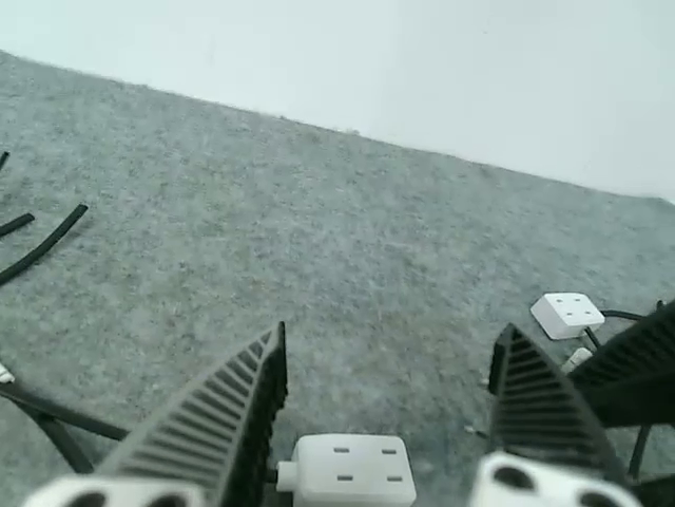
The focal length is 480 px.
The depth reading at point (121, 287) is 21.4 centimetres.
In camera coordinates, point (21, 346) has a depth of 18.2 centimetres.
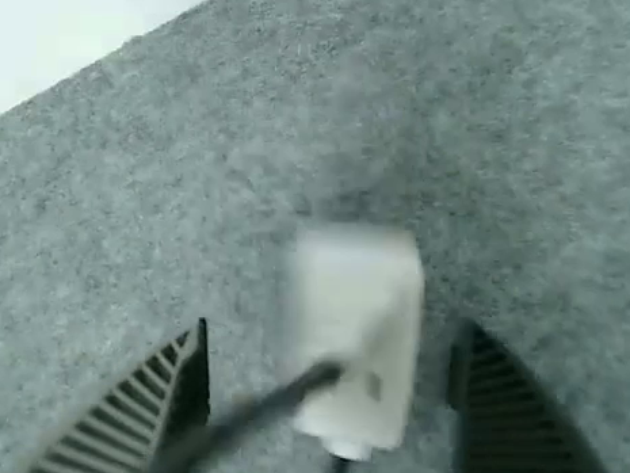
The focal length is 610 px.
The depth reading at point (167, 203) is 24.0 centimetres.
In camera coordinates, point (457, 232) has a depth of 21.0 centimetres.
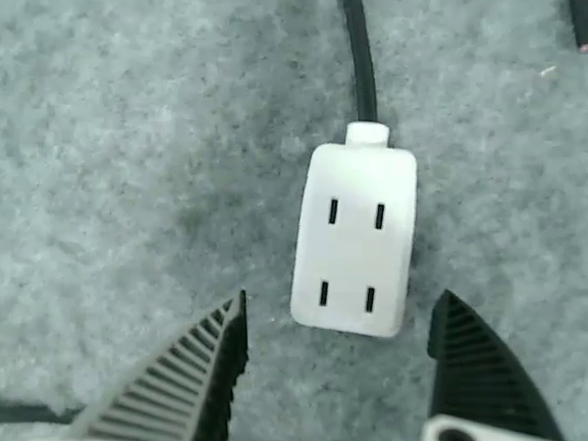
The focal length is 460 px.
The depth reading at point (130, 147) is 14.4 centimetres.
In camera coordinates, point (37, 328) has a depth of 15.3 centimetres.
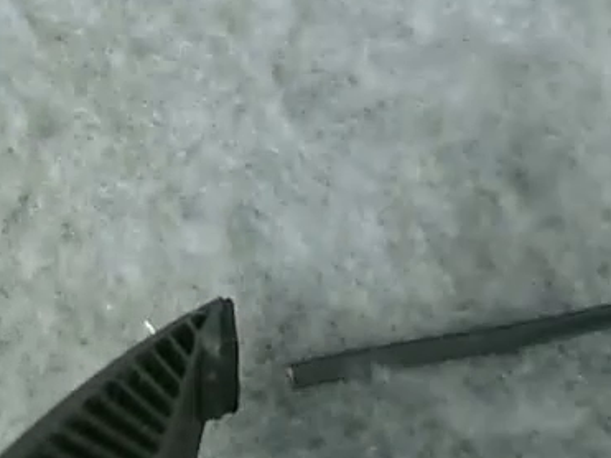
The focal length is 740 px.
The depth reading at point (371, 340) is 16.1 centimetres.
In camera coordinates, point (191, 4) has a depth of 16.5 centimetres.
